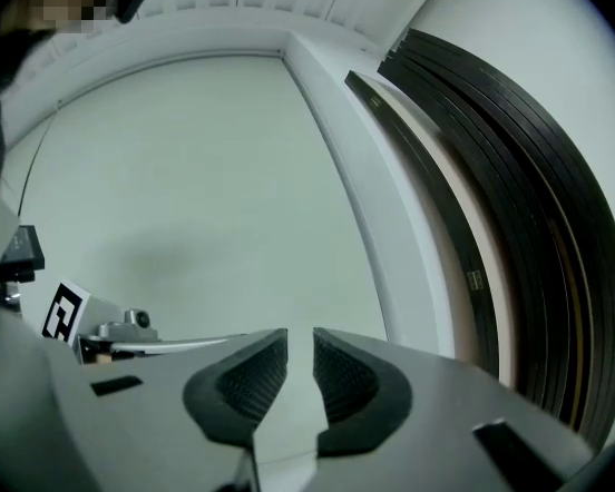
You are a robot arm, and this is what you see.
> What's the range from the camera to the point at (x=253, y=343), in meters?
0.081 meters
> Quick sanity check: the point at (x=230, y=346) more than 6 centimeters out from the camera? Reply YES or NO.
YES
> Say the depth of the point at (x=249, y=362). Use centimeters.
6.6 centimeters
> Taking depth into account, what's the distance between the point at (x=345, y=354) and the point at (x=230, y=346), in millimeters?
58 millimeters
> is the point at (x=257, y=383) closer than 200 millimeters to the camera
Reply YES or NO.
YES
